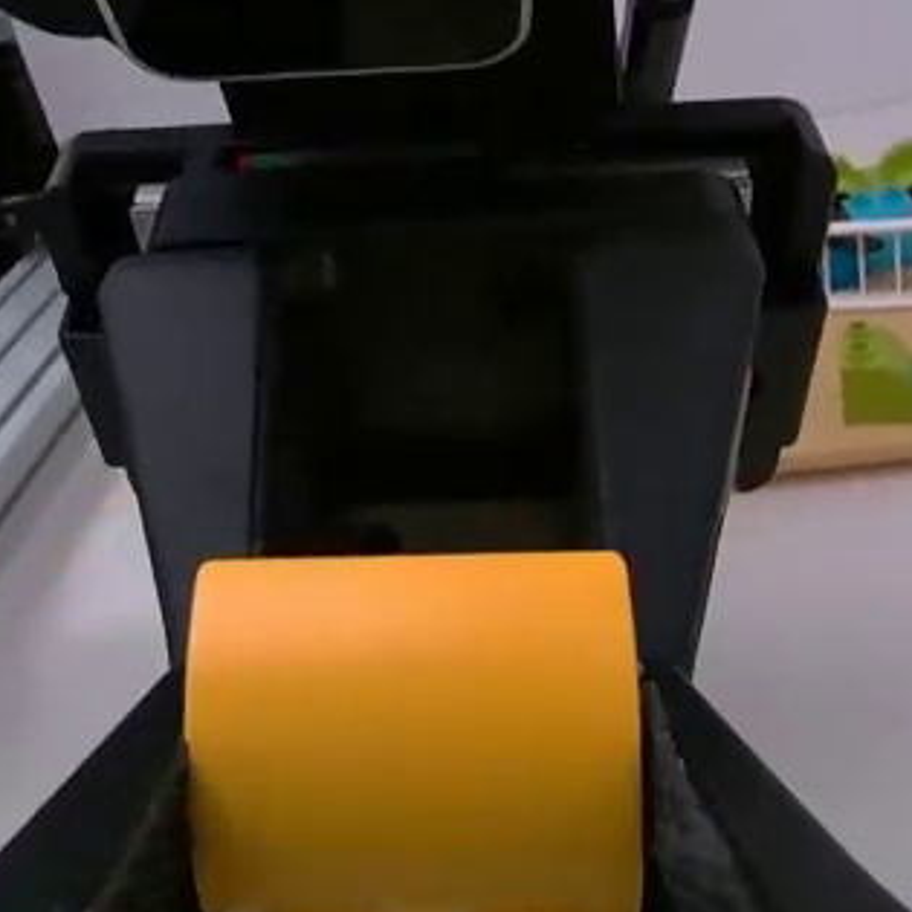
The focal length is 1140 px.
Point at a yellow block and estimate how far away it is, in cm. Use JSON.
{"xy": [415, 745], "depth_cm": 7.8}
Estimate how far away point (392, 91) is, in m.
0.149
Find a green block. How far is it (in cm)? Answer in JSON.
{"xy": [884, 395], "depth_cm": 45.9}
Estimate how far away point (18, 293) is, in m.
0.764
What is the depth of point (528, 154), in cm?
14.2
